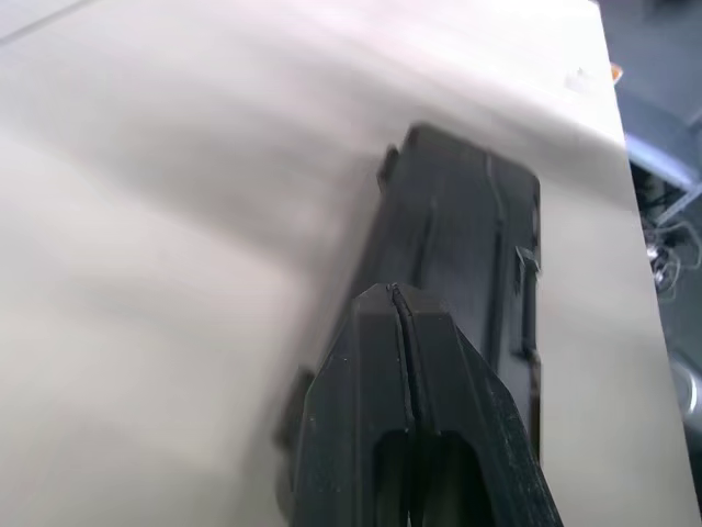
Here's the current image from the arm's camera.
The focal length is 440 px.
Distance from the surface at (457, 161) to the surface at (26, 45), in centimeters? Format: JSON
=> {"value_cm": 23.5}
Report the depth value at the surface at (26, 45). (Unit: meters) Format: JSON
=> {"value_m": 0.223}
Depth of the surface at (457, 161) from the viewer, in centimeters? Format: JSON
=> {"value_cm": 22.6}
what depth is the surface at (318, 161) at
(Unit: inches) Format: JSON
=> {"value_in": 9.2}
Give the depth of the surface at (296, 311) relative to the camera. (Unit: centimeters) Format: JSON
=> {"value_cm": 17.4}
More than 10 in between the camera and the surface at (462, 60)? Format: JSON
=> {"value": true}
